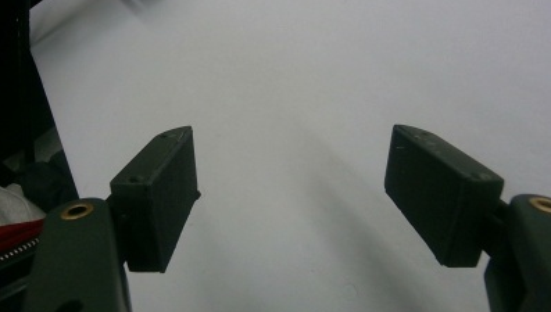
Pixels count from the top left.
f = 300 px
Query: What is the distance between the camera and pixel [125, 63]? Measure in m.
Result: Around 0.291 metres
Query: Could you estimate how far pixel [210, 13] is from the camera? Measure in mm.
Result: Around 290 millimetres
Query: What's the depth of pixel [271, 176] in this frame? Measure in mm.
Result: Around 175 millimetres
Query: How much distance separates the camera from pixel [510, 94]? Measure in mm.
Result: Around 156 millimetres
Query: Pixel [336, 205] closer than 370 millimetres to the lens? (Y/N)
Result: Y
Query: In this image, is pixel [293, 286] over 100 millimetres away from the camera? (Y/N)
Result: Y
